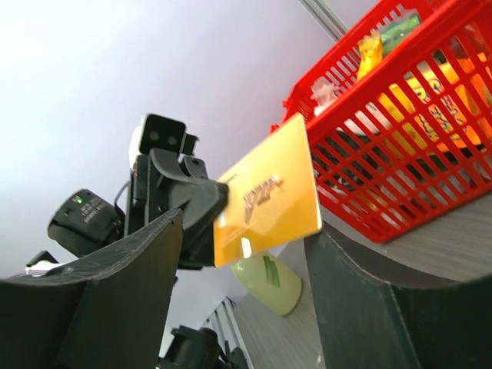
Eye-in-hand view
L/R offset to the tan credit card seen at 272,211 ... 0.014 m right
